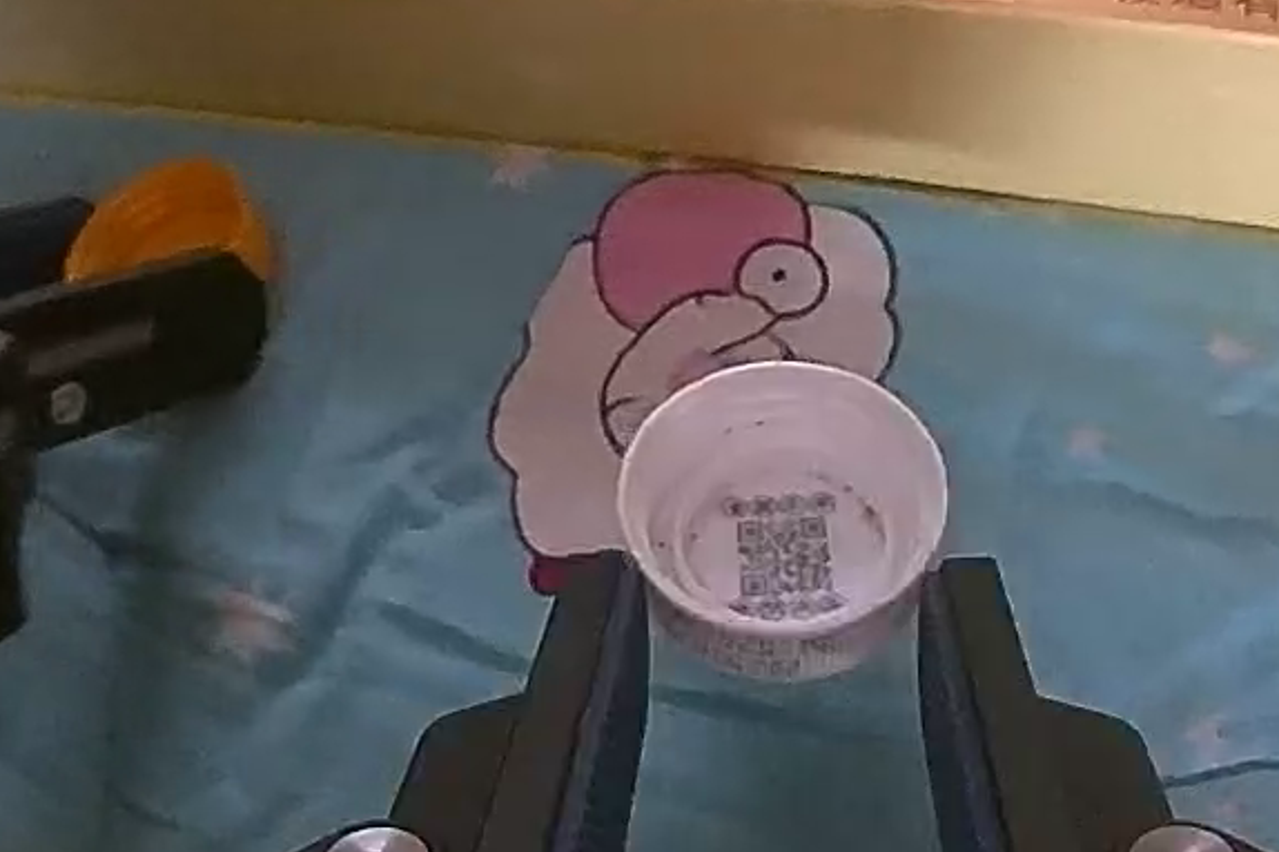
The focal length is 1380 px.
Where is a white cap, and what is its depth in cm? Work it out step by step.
Location: (787, 500)
Opposite edges: (620, 520), (945, 520)
Size in the image = 945 - 620 = 325 px
Physical size ≈ 3.0 cm
Depth = focal length × physical size / size in the image = 1380 × 3.0 / 325 = 12.7 cm
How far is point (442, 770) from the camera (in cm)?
9.1
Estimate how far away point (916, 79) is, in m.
0.17
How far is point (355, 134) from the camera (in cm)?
20.6
